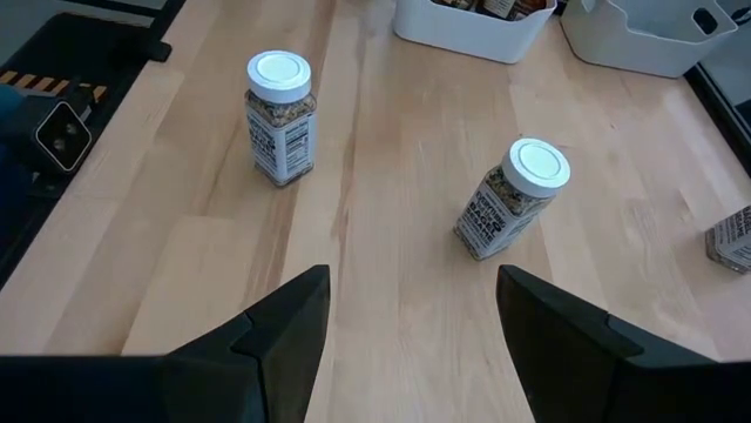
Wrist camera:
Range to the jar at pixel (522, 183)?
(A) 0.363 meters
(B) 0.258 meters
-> B
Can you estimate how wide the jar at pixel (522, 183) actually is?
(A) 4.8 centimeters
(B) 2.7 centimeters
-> A
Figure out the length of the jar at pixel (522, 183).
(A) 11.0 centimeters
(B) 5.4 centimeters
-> A
